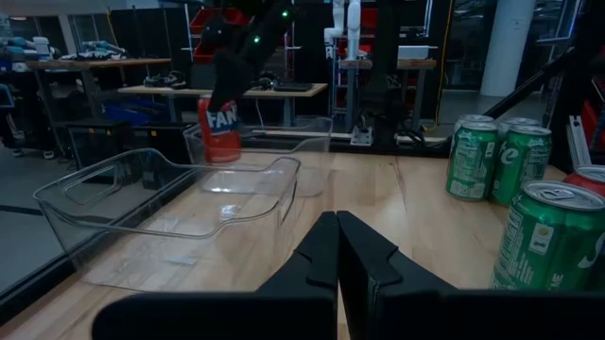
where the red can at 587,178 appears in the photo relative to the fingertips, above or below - Above
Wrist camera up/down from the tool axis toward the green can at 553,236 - Down
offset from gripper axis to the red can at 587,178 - Right by 10 inches, down by 2 inches
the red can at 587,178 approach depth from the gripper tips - 7 inches
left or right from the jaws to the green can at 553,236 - Right
